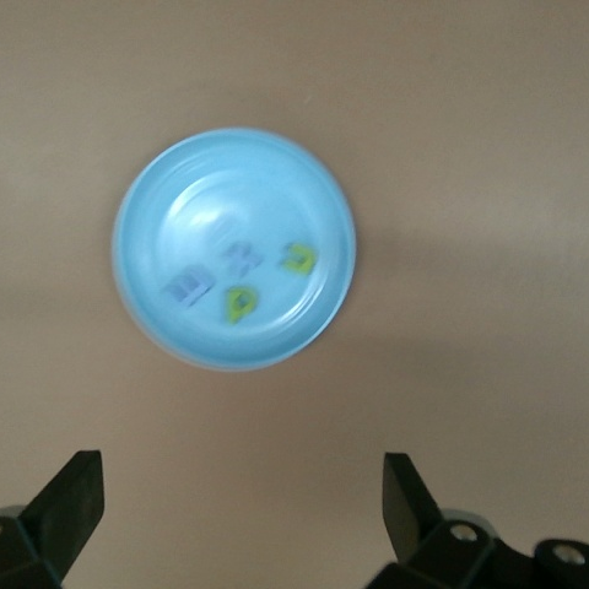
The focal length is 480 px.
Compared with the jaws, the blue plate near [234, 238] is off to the left.
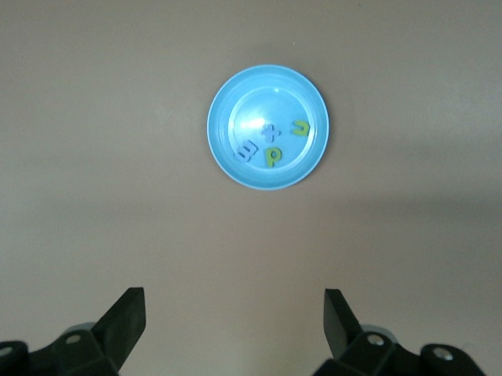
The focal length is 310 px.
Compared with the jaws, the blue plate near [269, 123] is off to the right.
